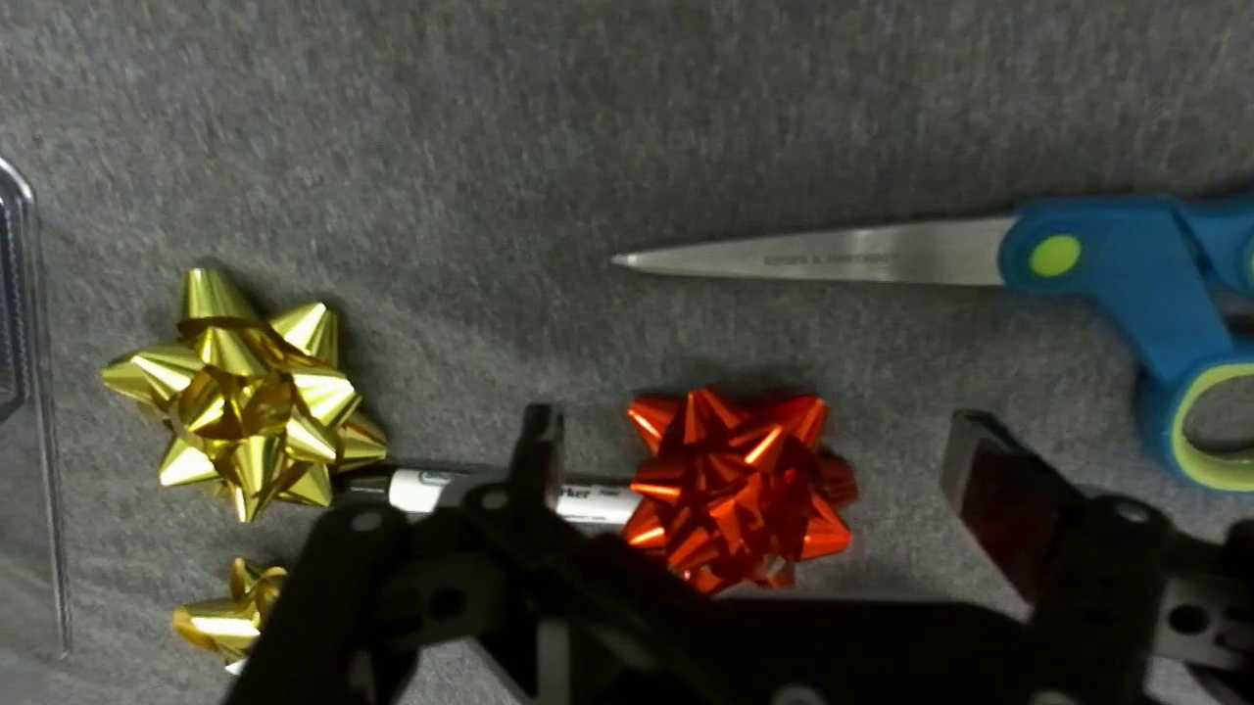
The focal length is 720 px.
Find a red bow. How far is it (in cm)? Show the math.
Position in the image: (740, 490)
Endpoints: (737, 585), (744, 402)
Apparent size = √((744 - 737)² + (585 - 402)²) = 183 px
Physical size ≈ 4.9 cm
Depth = focal length × physical size / apparent size = 720 × 4.9 / 183 = 19.3 cm
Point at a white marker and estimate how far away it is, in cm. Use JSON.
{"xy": [598, 504], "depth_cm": 21.5}
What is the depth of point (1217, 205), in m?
0.149
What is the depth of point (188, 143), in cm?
17.0
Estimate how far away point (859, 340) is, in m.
0.181
